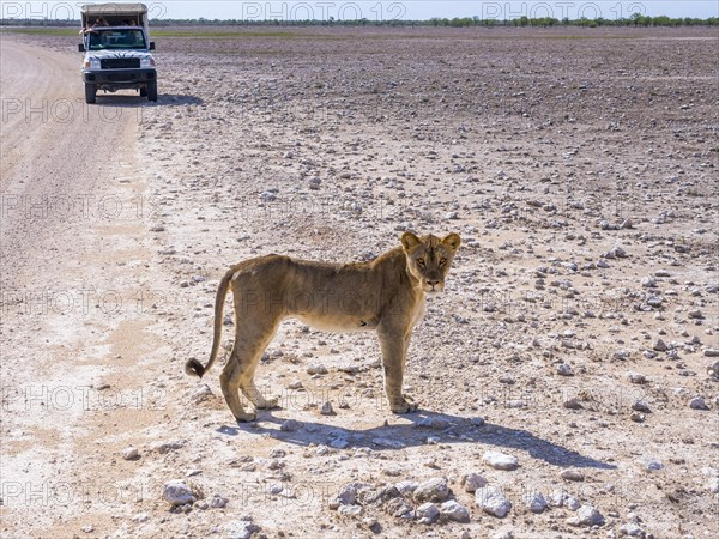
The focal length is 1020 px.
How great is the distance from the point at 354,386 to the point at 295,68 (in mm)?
37858

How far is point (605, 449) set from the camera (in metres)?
7.62

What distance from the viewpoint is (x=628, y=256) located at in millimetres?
13289

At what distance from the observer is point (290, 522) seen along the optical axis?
6453 millimetres

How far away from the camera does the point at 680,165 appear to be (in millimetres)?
19844

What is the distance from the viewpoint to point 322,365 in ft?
30.7

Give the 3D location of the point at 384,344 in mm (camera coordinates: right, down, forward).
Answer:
(199, 606, 8242)

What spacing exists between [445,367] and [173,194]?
9089mm

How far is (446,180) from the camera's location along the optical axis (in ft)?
59.4

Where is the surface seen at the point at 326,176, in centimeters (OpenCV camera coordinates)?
(-59, -167, 1834)

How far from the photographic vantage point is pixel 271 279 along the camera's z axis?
8047mm

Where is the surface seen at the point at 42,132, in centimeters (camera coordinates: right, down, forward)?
(-827, -358, 2658)

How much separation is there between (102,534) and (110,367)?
340 cm

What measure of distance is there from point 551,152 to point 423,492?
1559cm

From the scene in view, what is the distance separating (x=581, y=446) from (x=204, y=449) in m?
2.83

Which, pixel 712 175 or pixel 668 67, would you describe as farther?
pixel 668 67

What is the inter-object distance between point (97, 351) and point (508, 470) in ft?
16.1

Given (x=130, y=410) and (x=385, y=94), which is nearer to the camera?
(x=130, y=410)

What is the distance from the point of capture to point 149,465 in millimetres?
7539

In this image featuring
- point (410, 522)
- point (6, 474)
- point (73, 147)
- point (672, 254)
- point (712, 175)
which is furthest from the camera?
point (73, 147)

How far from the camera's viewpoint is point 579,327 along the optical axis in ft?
34.6

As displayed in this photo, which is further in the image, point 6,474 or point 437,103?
point 437,103

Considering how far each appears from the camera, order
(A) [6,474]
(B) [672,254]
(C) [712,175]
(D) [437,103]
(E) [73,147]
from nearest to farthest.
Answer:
(A) [6,474]
(B) [672,254]
(C) [712,175]
(E) [73,147]
(D) [437,103]
